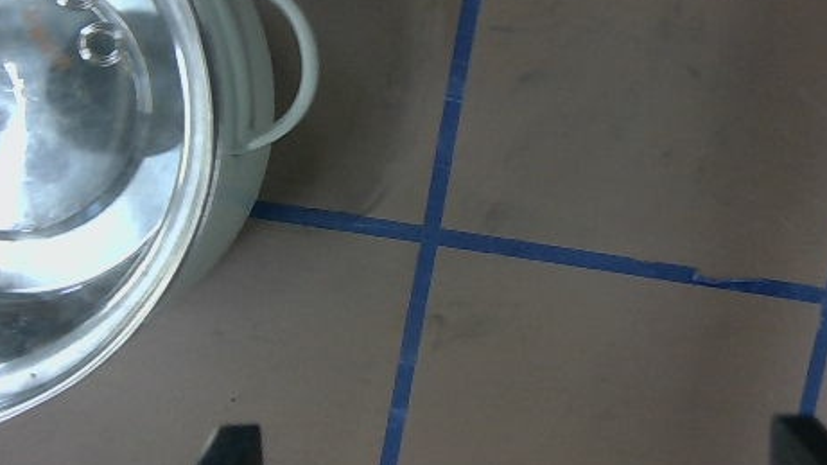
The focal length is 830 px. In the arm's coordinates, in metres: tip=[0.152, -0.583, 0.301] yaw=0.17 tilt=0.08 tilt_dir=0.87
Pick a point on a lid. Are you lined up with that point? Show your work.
Lid: pixel (31, 166)
Spot straight below the gripper: (440, 213)
Gap right in the picture ≈ -0.200 m
Gap up in the picture ≈ 0.033 m
Picture right, in the arm's axes = (cos(yaw), sin(yaw)) = (cos(0.17), sin(0.17)) = (0.986, 0.169)
Picture up, in the arm's axes = (-sin(yaw), cos(yaw)) = (-0.169, 0.986)
Move = gap right · picture right + gap up · picture up = -0.200 · (0.986, 0.169) + 0.033 · (-0.169, 0.986) = (-0.203, -0.001) m
Goal = tip + move = (0.152, -0.583) + (-0.203, -0.001) = (-0.051, -0.584) m
Distance to move = √((-0.203)² + (-0.001)²) = 0.203 m
Lined up (within 0.02 m)? 0.203 ≥ 0.02, so no
